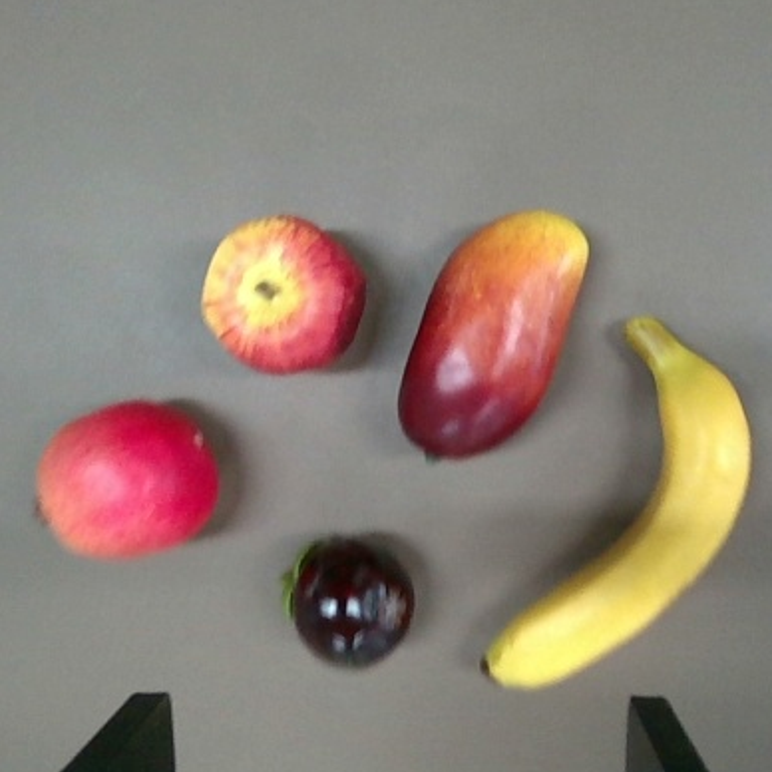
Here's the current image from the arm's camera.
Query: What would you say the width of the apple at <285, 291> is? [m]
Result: 0.067 meters
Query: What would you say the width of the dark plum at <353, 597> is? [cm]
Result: 6.0 centimeters
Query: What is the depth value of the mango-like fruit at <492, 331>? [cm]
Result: 32.8 centimeters
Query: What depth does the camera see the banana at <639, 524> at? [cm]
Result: 36.9 centimeters
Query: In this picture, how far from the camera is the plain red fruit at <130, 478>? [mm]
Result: 342 millimeters
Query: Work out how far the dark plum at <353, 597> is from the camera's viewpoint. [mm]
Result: 357 millimeters
